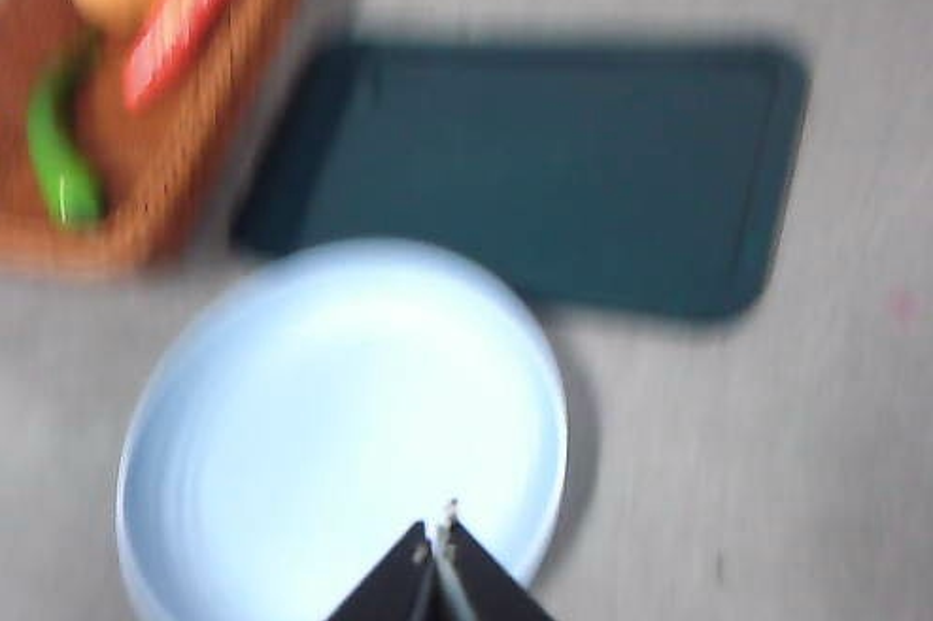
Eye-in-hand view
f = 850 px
Is the plate seen at (373,382) on the gripper's right or left side? Reply in plain English.
Answer:
Going by the photo, left.
how much do i slide the jaws over and up or down so they're lined up on the pepper seen at (70,187)
[cm] Reply in plain English.
Answer:
Go 19.5 cm to the left and 0.2 cm up.
Compute the depth of the pepper seen at (70,187) in camera coordinates. [cm] Reply in plain English.
Answer:
About 45.7 cm from the camera.
Would the gripper still be short of the plate seen at (373,382) after advancing 62 cm in the direction it points?
Answer:
no
